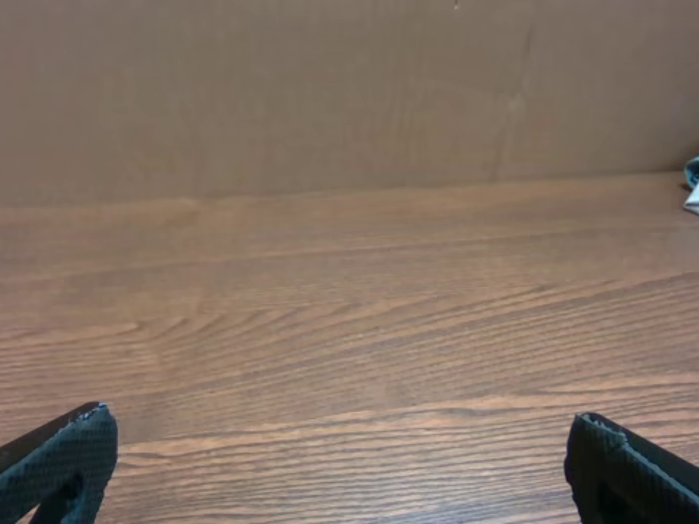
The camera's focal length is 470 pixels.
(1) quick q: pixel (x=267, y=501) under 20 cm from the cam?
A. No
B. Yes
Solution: A. No
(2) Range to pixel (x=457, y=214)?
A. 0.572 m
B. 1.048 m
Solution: A. 0.572 m
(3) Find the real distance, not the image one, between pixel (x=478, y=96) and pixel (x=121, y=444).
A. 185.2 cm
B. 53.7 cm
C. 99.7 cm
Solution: B. 53.7 cm
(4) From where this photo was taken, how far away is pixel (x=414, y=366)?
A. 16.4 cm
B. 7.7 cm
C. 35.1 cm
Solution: C. 35.1 cm
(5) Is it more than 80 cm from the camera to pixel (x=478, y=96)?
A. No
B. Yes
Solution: A. No
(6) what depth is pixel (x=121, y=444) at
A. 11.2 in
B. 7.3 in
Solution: A. 11.2 in
